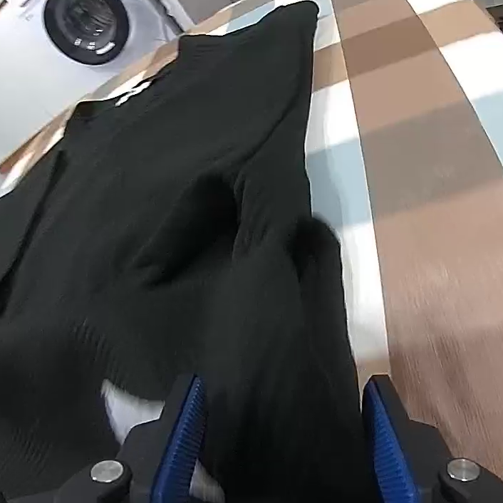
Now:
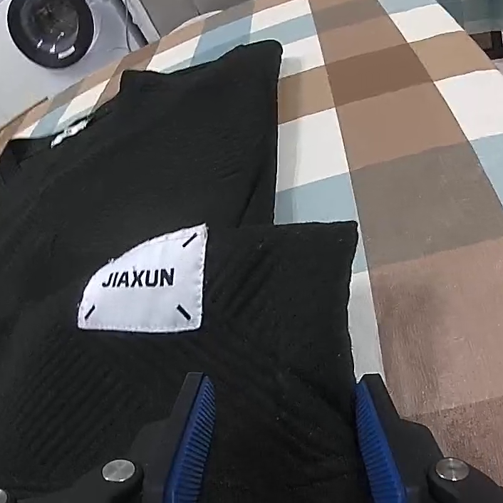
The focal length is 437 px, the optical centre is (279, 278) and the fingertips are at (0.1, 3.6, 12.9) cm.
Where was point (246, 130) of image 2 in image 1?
[285, 85]
